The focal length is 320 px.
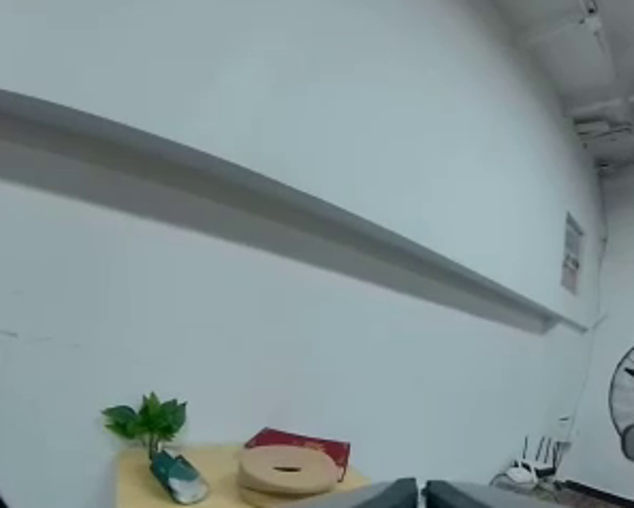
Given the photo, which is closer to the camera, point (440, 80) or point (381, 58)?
point (381, 58)

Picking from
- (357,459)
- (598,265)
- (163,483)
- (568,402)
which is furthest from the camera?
(598,265)

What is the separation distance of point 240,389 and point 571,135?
290.3cm

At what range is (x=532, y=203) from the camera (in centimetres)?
162.2

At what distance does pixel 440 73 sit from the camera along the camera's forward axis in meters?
1.29

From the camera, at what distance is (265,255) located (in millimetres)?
1041

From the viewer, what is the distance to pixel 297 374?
104.0 centimetres

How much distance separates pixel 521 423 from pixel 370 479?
1.35 metres

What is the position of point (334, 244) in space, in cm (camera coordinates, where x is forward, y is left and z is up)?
(115.6, -5.8, 3.4)

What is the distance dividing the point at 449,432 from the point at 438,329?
55.7 cm

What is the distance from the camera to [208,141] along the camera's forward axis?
826mm

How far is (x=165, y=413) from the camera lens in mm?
821

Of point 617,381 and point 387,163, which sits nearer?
point 387,163

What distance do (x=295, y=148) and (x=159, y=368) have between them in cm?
70.4

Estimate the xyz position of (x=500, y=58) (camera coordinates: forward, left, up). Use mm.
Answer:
(1594, -966, 1202)

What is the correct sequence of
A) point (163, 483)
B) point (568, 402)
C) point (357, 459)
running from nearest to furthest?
point (163, 483) < point (357, 459) < point (568, 402)

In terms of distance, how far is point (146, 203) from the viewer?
896 mm

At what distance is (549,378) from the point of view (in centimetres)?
192.5

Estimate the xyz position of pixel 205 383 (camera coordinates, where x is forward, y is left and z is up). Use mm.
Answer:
(909, 336, -357)

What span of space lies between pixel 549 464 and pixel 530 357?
94.9 cm

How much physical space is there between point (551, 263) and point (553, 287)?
165 millimetres

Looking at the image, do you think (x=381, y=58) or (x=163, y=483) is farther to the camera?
(x=381, y=58)

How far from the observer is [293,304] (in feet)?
3.49
